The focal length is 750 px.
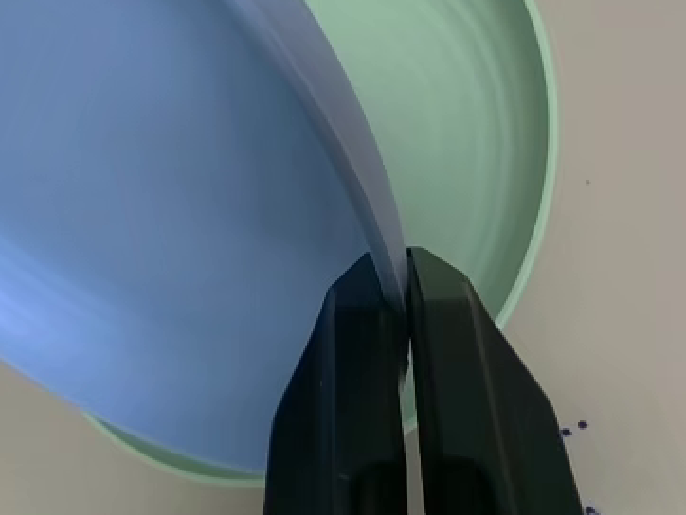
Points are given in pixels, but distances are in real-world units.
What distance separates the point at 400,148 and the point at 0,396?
192 mm

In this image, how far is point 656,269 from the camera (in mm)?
210

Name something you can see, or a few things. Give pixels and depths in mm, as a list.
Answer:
- green plate [448,35]: 222 mm

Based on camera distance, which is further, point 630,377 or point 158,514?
point 158,514

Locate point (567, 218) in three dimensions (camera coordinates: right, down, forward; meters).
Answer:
(0.065, -0.011, 0.216)

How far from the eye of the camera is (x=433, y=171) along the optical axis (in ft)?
0.725

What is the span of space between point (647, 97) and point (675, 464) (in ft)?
0.338

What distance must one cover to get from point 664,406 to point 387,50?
13.2 cm

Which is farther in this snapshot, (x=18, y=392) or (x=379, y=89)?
(x=18, y=392)

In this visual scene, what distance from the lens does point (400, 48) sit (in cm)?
22.8

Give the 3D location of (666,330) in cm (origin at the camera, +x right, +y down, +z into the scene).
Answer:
(9.2, 2.1, 21.1)

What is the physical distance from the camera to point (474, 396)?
0.088 meters

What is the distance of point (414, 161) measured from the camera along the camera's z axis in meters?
0.223

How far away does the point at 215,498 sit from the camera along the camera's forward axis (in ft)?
0.845

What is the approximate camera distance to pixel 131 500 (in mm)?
270

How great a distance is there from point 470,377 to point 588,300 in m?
0.137

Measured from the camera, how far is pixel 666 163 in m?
0.206
